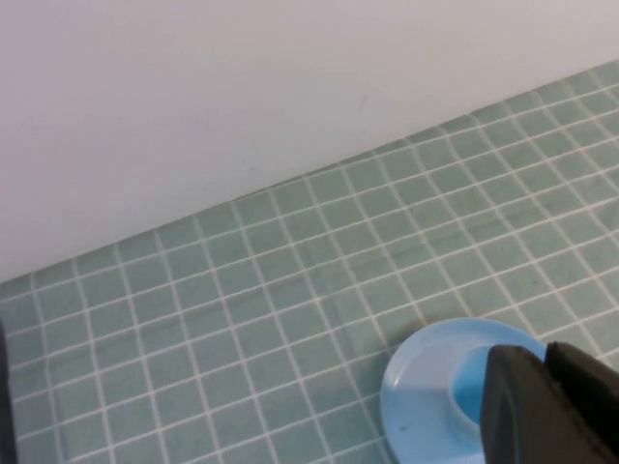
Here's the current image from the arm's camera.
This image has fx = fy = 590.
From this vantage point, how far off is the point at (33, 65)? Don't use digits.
eighteen inches
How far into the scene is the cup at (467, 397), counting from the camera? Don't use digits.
twenty-one inches
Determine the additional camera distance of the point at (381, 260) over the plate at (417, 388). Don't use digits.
three inches
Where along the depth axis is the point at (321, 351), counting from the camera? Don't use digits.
twenty-three inches
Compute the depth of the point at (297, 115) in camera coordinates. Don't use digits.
twenty-four inches
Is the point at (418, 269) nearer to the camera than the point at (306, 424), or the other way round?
the point at (306, 424)
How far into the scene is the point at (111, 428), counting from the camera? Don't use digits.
twenty-two inches
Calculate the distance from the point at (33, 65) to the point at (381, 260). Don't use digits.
fifteen inches
